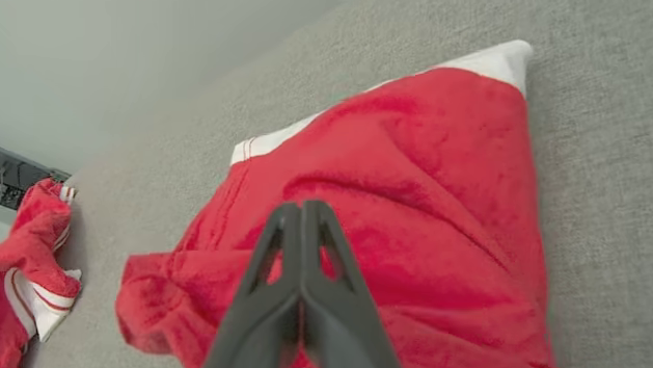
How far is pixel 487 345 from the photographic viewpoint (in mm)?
144

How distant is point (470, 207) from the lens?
0.573 ft

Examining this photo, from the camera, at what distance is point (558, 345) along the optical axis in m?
0.17

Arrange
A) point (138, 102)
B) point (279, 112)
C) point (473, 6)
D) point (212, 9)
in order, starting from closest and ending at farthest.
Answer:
1. point (473, 6)
2. point (279, 112)
3. point (212, 9)
4. point (138, 102)

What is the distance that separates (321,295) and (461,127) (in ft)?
0.40

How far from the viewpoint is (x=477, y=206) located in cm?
17.5

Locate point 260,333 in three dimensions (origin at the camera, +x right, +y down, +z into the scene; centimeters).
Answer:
(-1.0, 2.2, 7.4)

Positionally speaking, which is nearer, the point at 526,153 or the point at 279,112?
the point at 526,153

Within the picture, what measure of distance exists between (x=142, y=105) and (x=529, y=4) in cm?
87.6

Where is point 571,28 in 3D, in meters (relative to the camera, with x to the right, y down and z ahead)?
(0.101, -0.064, 0.219)

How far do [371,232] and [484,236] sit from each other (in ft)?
0.11

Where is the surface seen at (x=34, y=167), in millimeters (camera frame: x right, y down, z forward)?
(-758, -41, 1269)

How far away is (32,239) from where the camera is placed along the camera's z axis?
0.44 metres

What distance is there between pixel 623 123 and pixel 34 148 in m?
1.27

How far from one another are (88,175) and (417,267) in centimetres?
52.0

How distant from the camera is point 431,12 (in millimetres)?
287

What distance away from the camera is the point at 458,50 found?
25.4 cm

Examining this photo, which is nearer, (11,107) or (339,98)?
(339,98)

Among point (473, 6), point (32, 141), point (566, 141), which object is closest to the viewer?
point (566, 141)

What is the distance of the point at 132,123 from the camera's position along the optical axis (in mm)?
1039

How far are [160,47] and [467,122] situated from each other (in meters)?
0.75

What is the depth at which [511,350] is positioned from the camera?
0.14 m

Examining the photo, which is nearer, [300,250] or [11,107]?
[300,250]
